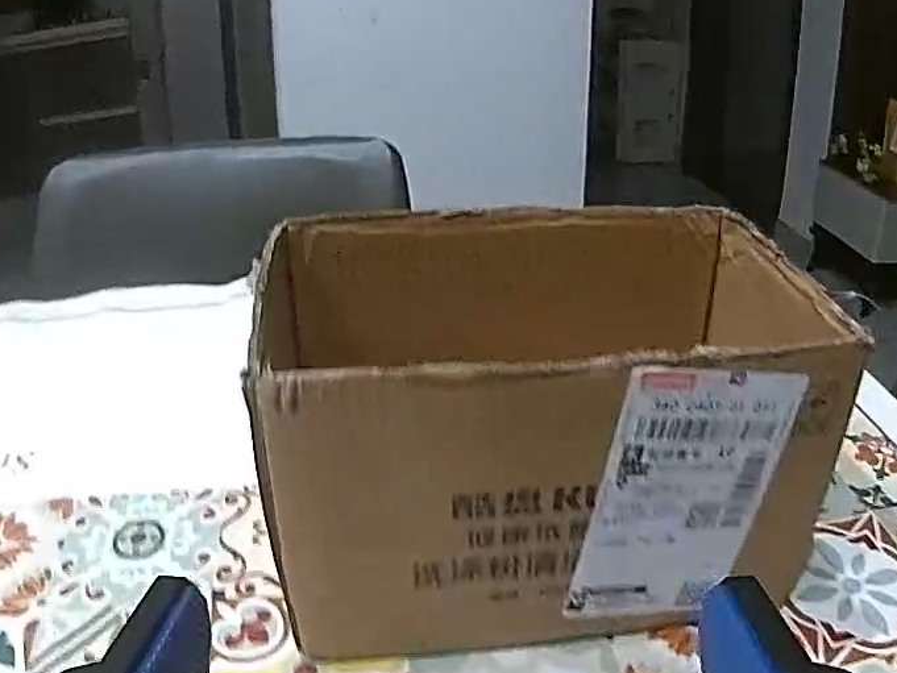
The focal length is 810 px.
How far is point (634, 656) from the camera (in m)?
0.35
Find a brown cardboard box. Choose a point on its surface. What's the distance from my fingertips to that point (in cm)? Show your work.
Where the fingertips would meet: at (452, 587), depth ≈ 13.1 cm
Brown cardboard box: at (437, 381), depth ≈ 26.9 cm
Forward = object depth - fingertip depth = 26.9 - 13.1 = 13.8 cm
Right of the fingertips ≈ -0.5 cm
Down from the fingertips ≈ -3.3 cm
Total distance = √(forward² + right² + down²) = √(13.8² + (-0.5)² + (-3.3)²) = 14.2 cm
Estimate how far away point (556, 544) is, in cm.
31.7
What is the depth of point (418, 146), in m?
1.50
